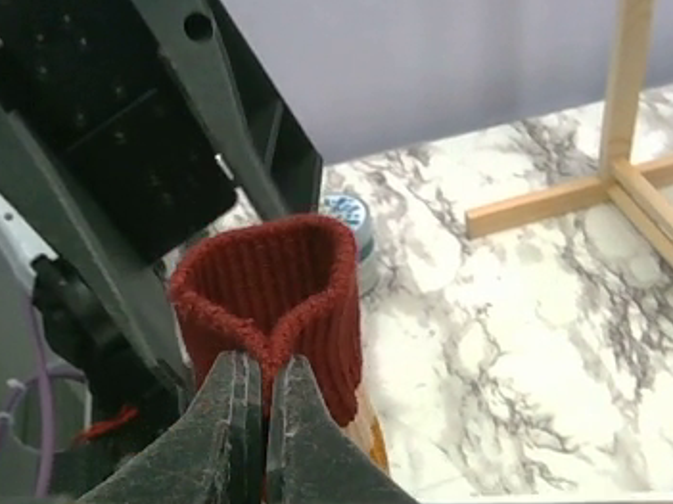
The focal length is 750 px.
Estimate, in the real 3D scene, the distance from the point at 238,121 to the point at 399,2. Use inches.
23.8 in.
For this image, determine the depth of the point at 238,121. Use inches.
7.8 in.
Which of these is closer to the viewer: the point at 399,2 or the point at 326,435?
The point at 326,435.
Which one is closer up, the point at 196,309 or the point at 591,280?
The point at 196,309.
